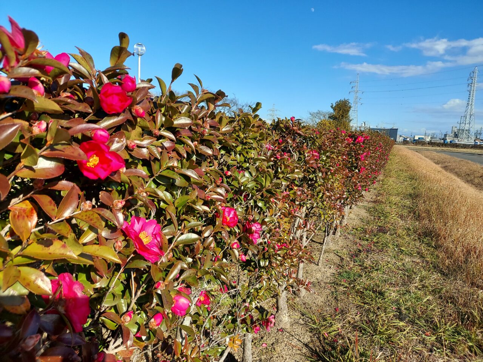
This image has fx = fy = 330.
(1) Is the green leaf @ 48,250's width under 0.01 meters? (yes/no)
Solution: No.
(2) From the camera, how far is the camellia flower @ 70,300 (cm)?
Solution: Around 41.2 centimeters.
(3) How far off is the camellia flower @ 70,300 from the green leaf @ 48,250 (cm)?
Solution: Around 8.1 centimeters.
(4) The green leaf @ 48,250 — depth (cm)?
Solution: Around 37.3 centimeters.
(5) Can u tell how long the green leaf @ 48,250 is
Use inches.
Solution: Around 2.2 inches.
